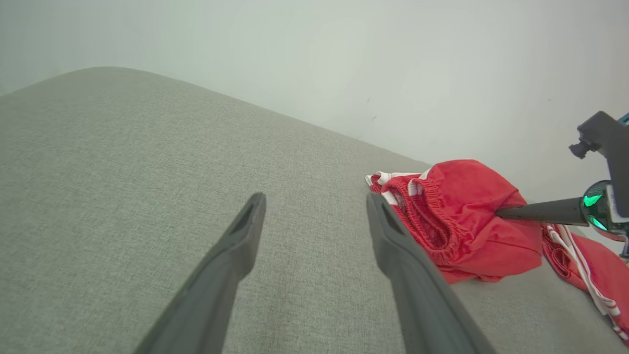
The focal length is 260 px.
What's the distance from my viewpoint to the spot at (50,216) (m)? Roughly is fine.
0.17 metres
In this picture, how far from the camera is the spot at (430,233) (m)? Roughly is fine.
0.26 metres
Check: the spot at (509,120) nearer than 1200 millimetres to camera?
yes
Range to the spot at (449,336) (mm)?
56 millimetres
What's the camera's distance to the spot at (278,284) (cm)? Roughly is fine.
18 centimetres
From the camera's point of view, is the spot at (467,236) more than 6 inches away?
yes
